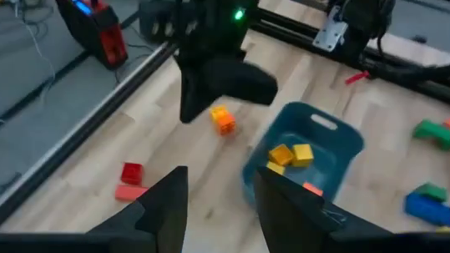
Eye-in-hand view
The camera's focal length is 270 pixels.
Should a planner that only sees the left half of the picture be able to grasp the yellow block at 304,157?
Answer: no
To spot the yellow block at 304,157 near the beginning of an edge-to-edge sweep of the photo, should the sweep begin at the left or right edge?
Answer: right
